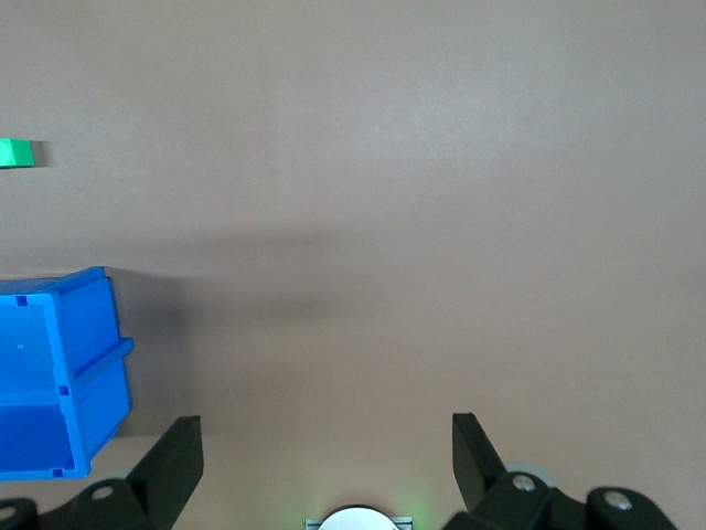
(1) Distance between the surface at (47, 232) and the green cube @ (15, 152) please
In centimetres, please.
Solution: Approximately 11.8 centimeters.
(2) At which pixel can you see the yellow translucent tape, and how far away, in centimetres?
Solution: I can't find the yellow translucent tape in this picture.
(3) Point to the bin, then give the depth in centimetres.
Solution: (99, 330), 60.5 centimeters
